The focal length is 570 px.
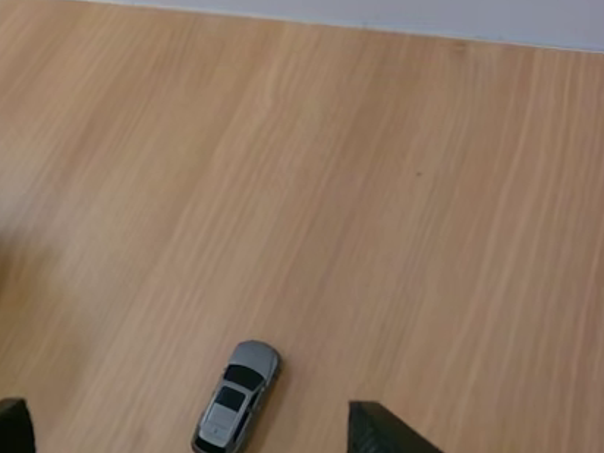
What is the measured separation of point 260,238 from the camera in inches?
14.04

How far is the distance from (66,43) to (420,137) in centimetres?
32.1

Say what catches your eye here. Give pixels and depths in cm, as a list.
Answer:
- car (233, 405): 27.9 cm

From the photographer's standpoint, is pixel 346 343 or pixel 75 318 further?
pixel 75 318

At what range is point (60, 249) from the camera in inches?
14.79

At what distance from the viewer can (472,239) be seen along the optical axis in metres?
0.33

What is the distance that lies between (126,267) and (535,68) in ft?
0.98

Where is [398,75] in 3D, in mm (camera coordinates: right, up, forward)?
(66, 104, 410)

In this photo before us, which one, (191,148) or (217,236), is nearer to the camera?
(217,236)

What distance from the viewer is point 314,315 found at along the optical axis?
1.059 feet

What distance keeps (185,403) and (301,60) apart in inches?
10.37

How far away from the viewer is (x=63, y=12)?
0.52 m

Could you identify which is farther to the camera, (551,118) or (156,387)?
(551,118)

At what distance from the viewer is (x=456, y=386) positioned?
29.1cm

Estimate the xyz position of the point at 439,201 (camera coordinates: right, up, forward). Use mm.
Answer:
(82, 14, 351)

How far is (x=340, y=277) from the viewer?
13.14 inches

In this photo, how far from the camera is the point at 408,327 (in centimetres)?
31.1

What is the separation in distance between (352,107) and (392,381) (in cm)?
19.3
